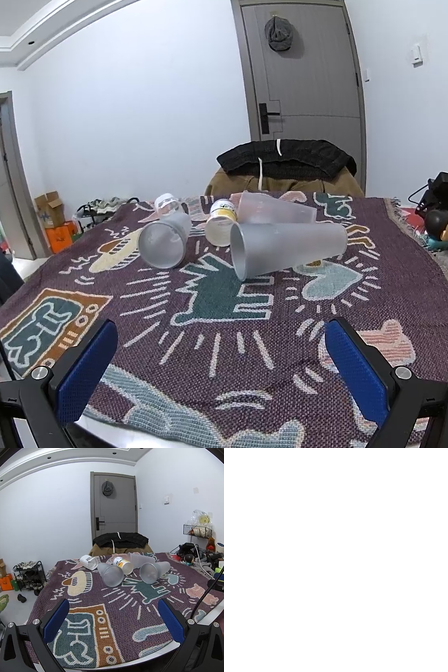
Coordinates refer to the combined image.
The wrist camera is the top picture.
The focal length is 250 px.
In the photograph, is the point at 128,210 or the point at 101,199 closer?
the point at 128,210

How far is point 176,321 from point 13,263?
3.494 m

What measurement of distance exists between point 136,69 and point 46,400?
7.359 feet

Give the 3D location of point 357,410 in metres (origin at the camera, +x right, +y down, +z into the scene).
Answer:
(0.120, 0.160, 0.147)

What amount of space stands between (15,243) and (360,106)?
4074 millimetres

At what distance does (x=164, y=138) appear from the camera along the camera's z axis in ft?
6.265

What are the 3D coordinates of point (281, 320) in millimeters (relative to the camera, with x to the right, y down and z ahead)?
(68, 112, 271)

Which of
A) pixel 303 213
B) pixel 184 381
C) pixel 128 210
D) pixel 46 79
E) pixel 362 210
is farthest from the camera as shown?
pixel 46 79

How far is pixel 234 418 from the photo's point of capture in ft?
0.545

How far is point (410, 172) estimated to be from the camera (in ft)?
3.293

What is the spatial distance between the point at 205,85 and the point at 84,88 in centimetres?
118.3

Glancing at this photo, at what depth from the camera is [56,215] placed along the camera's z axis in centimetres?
226.9

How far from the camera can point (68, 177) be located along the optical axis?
7.246 ft

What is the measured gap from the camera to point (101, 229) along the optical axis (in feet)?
2.008

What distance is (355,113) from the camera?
1.547m

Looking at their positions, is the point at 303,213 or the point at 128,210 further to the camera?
the point at 128,210

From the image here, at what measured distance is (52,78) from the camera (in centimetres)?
177.3
